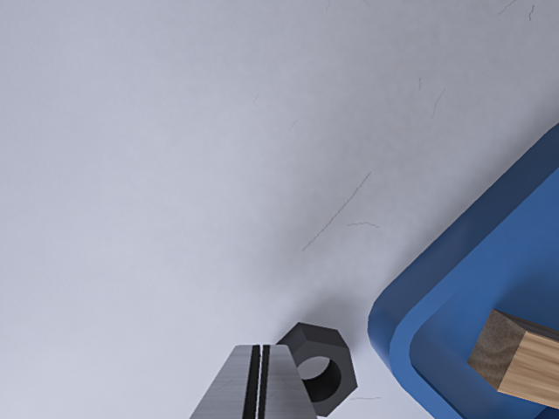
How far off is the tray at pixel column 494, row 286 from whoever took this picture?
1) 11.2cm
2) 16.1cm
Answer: 2
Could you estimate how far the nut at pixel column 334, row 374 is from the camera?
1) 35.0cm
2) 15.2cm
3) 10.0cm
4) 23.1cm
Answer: 2
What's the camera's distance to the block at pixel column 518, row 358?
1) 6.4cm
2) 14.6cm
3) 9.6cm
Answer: 2
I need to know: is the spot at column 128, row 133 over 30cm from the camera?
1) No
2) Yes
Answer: 1
